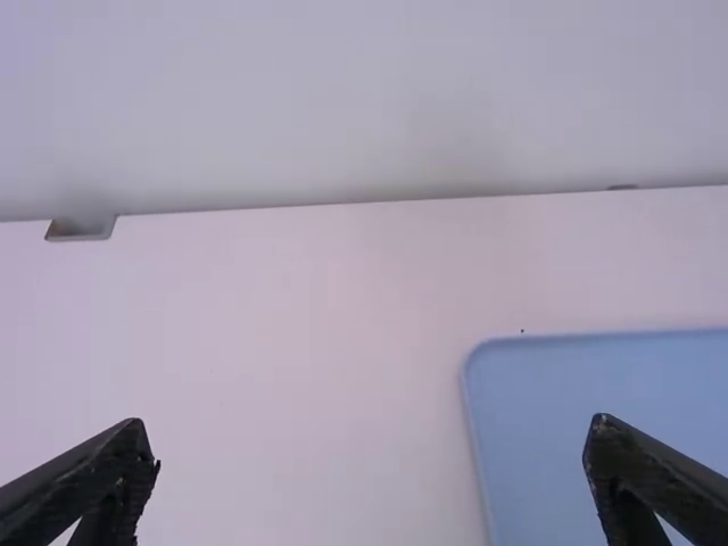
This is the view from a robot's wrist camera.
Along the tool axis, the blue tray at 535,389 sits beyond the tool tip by 7.9 inches.
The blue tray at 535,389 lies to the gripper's right.
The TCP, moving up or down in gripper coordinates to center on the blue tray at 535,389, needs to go 6.0 inches down.
